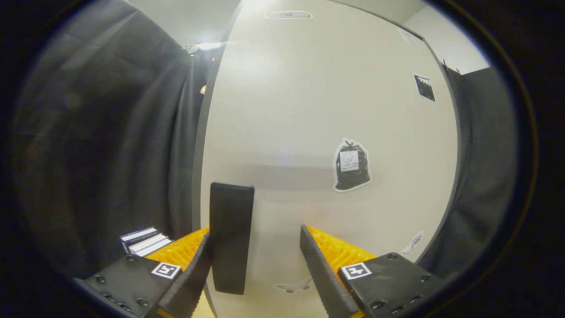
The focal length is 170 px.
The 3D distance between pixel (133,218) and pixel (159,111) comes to 54.0 cm.
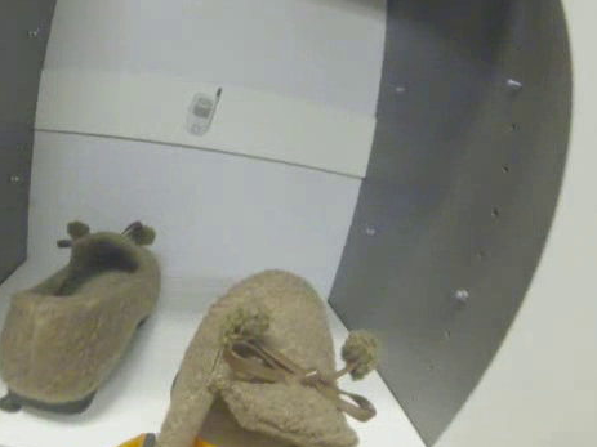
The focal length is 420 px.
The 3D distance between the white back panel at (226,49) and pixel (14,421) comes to 40.6 cm.
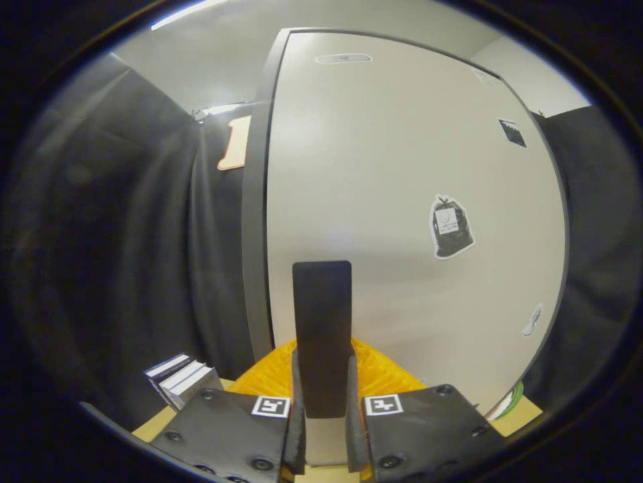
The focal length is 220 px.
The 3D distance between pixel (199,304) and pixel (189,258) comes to 18.4 cm.
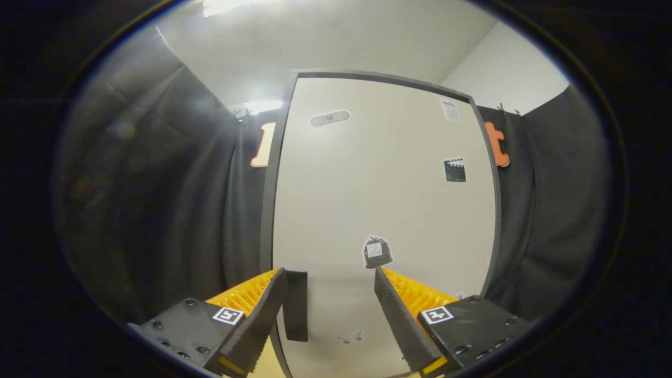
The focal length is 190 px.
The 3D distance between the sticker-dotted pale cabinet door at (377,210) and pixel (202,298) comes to 87.7 cm.
